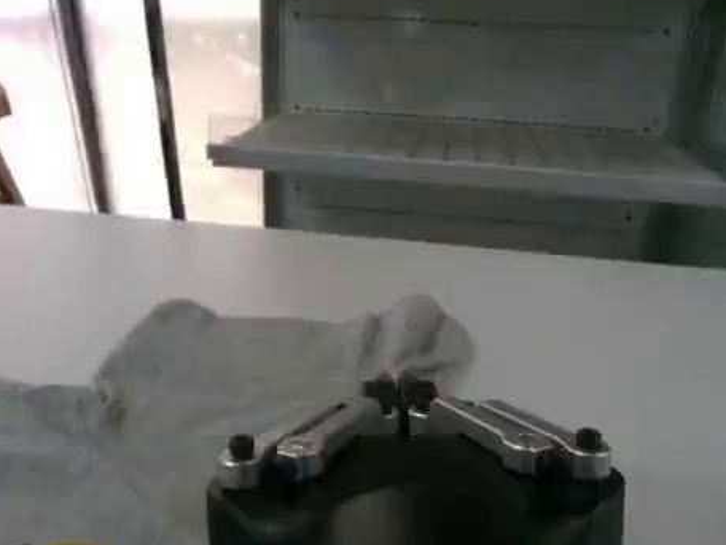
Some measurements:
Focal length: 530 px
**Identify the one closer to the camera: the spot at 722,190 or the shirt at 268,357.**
shirt at 268,357

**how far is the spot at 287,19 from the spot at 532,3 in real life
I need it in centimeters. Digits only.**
53.7

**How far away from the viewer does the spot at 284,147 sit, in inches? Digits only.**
38.1

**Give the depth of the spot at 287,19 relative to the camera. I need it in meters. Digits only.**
1.200

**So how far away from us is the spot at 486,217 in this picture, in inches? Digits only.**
49.0

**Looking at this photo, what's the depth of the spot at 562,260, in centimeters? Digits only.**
36.9

